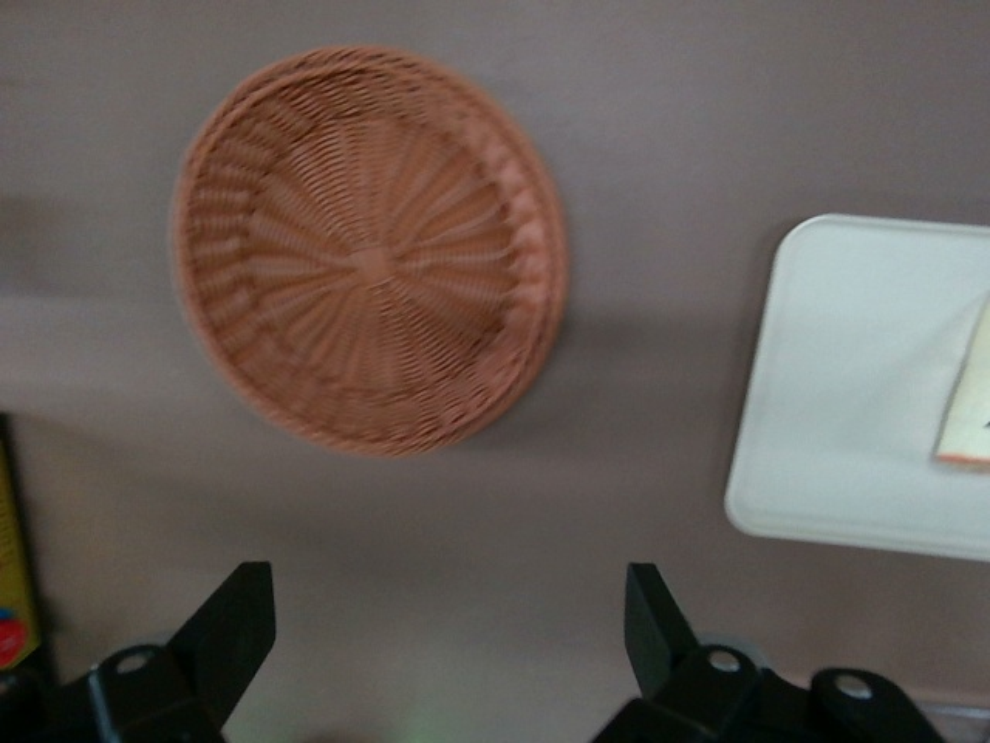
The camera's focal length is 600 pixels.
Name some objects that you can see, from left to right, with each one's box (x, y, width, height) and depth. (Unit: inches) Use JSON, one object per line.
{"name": "brown wicker basket", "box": [173, 48, 393, 407], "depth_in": 18.7}
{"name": "white plastic tray", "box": [725, 215, 265, 345], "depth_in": 18.3}

